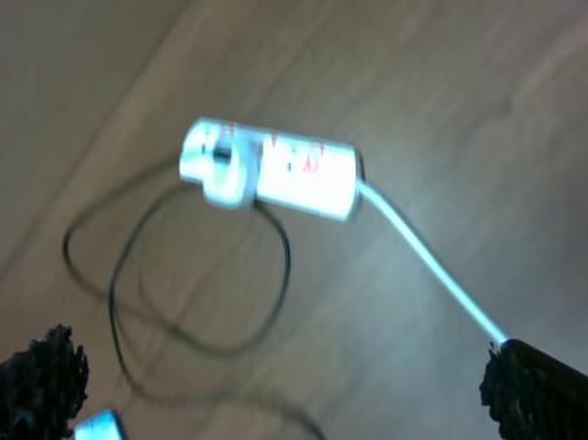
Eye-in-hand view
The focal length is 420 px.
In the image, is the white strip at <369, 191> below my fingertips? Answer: no
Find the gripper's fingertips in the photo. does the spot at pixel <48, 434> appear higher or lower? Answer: lower
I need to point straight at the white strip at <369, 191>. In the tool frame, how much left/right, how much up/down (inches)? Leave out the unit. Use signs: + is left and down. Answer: [-2.7, 3.2]
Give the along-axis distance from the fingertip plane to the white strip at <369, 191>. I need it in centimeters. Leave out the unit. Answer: 30.1
